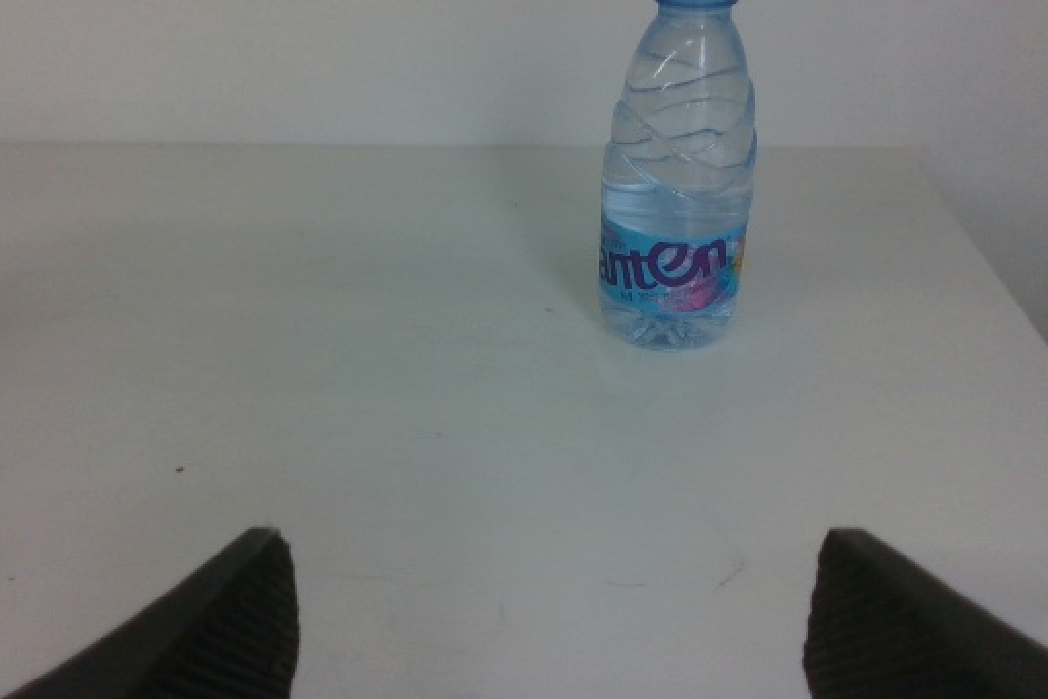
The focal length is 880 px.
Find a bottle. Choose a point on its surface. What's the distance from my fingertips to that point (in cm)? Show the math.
Where the fingertips would meet: pixel (558, 585), depth ≈ 11.9 cm
Bottle: pixel (680, 153), depth ≈ 35.4 cm
Ahead = object depth − fingertip depth = 35.4 − 11.9 = 23.5 cm
Right of the fingertips ≈ 6.2 cm
Down from the fingertips ≈ -11.0 cm
Distance = √(ahead² + right² + down²) = √(23.5² + 6.2² + (-11.0)²) = 26.7 cm
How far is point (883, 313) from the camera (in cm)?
43.1
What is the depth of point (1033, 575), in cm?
29.5
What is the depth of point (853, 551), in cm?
10.5
